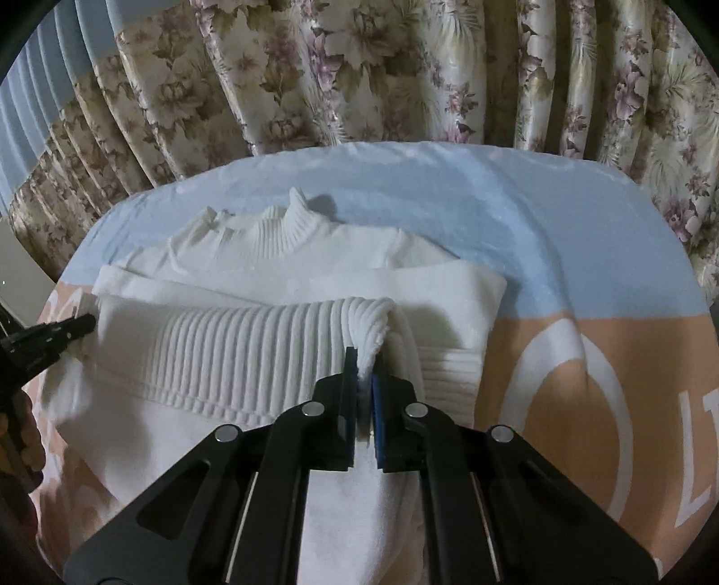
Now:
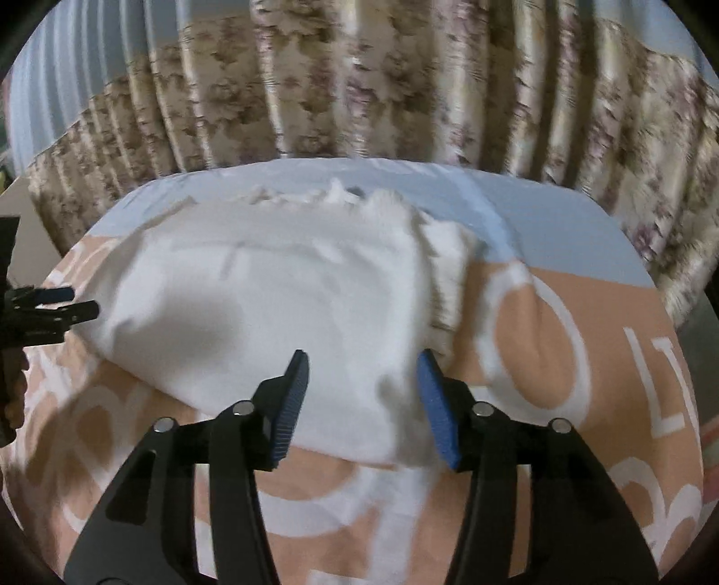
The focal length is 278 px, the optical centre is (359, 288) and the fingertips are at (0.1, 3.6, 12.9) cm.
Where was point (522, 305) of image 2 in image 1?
[565, 396]
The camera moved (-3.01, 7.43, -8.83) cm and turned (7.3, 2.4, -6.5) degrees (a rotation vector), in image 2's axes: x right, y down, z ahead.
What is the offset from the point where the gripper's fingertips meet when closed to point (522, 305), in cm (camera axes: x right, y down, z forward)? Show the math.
Same point in image 1: (565, 396)
Lens distortion: too large to triangulate
Depth ≈ 20.0 cm
Right of the camera ≈ 13.4 cm
Down from the camera ≈ 1.4 cm
Offset = (right, down, depth) − fingertips = (13.4, 1.4, 20.0) − (0.1, 3.6, 12.9) = (13.3, -2.2, 7.1) cm
If I closed now, would that point be between the fingertips? no
